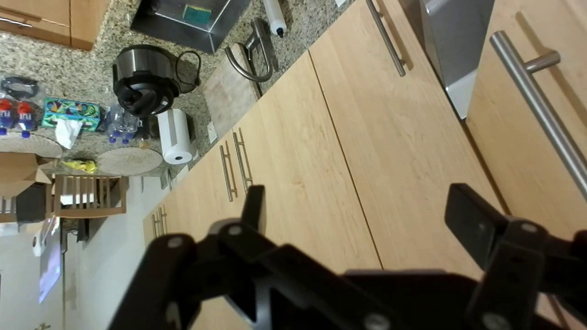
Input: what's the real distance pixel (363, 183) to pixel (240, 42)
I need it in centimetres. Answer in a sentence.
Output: Pixel (363, 183) and pixel (240, 42) sit about 116.8 centimetres from each other.
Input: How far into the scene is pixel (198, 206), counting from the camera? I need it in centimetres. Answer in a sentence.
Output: From the viewpoint of this photo, pixel (198, 206) is 129.3 centimetres away.
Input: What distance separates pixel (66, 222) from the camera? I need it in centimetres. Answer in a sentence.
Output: The camera is separated from pixel (66, 222) by 347.5 centimetres.
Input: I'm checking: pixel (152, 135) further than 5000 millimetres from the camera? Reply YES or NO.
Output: NO.
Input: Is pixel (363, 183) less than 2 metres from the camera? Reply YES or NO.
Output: YES.
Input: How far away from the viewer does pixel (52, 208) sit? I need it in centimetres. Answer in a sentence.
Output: Pixel (52, 208) is at a depth of 259.0 centimetres.
